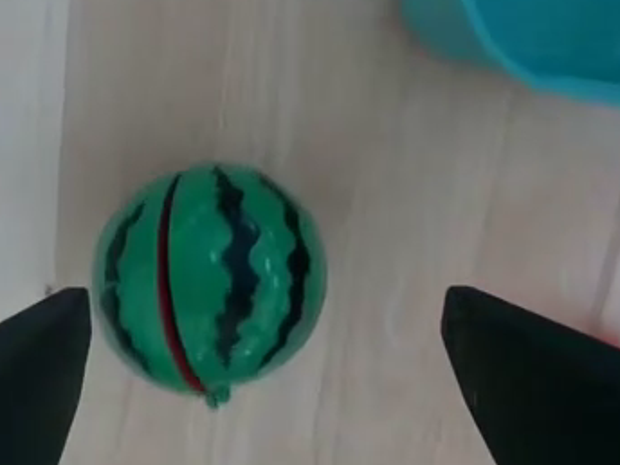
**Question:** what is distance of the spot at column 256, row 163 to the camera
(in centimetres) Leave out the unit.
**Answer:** 18.5

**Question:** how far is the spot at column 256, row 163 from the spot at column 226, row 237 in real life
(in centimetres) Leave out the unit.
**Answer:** 5.7

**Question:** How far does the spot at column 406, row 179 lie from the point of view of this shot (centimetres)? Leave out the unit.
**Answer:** 19.8

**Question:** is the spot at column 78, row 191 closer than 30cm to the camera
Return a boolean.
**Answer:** true

